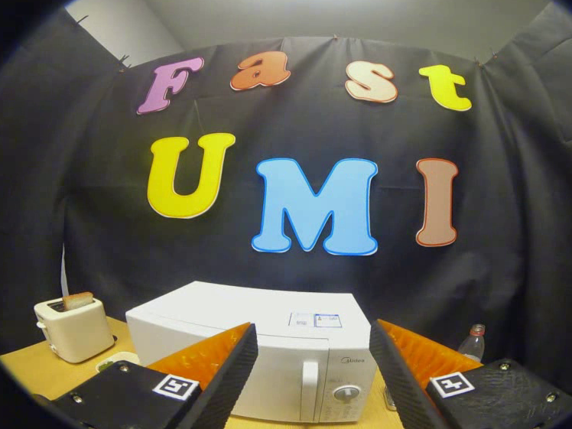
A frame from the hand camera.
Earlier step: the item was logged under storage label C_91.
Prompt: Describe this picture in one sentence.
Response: A robot gripper with orange fingers faces a white microwave and a toaster on a table, in front of a black curtain with colourful letters on it.

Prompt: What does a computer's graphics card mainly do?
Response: It renders images for display.

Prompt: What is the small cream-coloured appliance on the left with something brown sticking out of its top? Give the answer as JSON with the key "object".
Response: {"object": "toaster"}

Prompt: For this image, determine the depth of point (357, 157). Measure in centimeters.
Response: 67.4 cm

Prompt: distance the shut microwave near (281, 375) and point (422, 53)
Measure in centimeters.
Response: 129.7 cm

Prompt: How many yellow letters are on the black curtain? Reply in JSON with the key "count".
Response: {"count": 2}

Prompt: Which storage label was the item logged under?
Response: C_91

Prompt: For my depth test, please say which of point (349, 372) and point (422, 53) is the farther object.
Response: Point (422, 53)

Prompt: How far off is the shut microwave near (281, 375) from whoever took this picture, in centimeters?
Response: 29.3 cm

